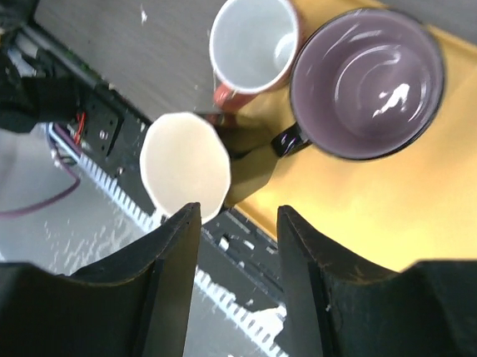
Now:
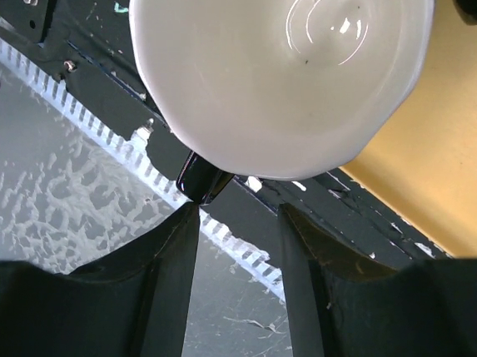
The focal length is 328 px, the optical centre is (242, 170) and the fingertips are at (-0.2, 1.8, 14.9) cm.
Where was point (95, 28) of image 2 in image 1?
[136, 150]
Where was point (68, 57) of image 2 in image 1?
[120, 165]
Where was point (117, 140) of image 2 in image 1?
[144, 216]
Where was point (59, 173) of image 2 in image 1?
[106, 239]
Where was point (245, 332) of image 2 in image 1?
out of view
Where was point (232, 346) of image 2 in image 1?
out of view
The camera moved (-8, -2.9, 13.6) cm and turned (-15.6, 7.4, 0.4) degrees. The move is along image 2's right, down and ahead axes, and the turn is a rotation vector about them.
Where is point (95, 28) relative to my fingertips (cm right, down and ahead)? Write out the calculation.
Same point in image 1: (136, 150)
Lens distortion: small
Without the rotation = (136, 150) rotated by (15.6, -7.4, -0.4) degrees = (78, 54)
Shift in y = 54 - 28 = 26 px
Pixels from centre = 54 - 170 = -116 px
Depth = (focal length * move down - pixels from centre * move ahead) / shift = (328 * (-2.9) - (-116) * 13.6) / 26 = (-951.2 - (-1577.6)) / 26 = 626.4 / 26 = 24.1 cm
Right of the camera ~ -11.0 cm
Down from the camera ~ -10.6 cm
Offset = (right, down, depth) - fingertips = (-11.0, -10.6, 24.1) - (-0.2, 1.8, 14.9) = (-10.8, -12.4, 9.2) cm
If I closed now, would that point be between the fingertips? no
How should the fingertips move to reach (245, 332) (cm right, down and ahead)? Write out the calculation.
Same point in image 1: out of view, so can't triangulate
Estimated depth ~ 31.3 cm
Right of the camera ~ 0.2 cm
Down from the camera ~ 15.6 cm
Offset = (right, down, depth) - fingertips = (0.2, 15.6, 31.3) - (-0.2, 1.8, 14.9) = (0.4, 13.8, 16.4) cm
If I closed now, would that point be between the fingertips? no
